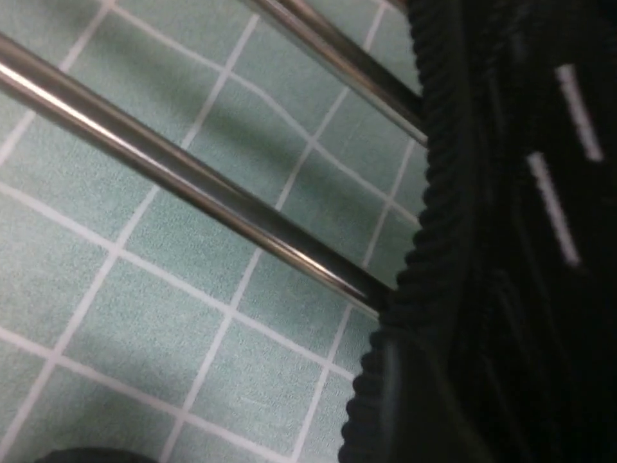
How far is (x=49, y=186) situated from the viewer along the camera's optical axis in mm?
189

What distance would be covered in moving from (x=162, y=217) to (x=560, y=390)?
0.144 meters

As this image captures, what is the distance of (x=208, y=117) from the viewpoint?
0.729ft

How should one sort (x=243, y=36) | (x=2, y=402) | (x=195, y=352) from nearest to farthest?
1. (x=2, y=402)
2. (x=195, y=352)
3. (x=243, y=36)

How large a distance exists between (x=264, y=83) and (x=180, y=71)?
1.40 inches

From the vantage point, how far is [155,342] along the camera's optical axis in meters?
0.199

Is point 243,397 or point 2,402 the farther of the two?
point 243,397

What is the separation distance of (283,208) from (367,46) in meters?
0.089

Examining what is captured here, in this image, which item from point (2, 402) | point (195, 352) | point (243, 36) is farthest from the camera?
point (243, 36)

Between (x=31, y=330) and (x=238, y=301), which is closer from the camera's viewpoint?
(x=31, y=330)

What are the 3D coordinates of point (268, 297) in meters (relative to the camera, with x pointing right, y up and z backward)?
(-0.015, -0.026, -0.225)

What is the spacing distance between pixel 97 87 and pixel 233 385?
117 mm

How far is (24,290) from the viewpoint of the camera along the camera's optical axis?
180mm

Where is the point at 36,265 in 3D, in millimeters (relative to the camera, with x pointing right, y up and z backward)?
(-87, -11, -183)

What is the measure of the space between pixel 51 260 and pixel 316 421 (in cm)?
11.6

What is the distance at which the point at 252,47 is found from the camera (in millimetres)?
237

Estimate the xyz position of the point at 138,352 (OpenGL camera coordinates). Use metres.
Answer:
(-0.058, -0.041, -0.196)

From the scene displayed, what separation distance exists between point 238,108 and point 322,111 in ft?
0.131

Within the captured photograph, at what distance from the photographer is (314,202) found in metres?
0.242

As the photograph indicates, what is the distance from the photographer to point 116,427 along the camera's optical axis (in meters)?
0.188

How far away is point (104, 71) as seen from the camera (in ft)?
0.672

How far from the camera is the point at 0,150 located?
0.183 metres

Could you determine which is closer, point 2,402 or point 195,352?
point 2,402
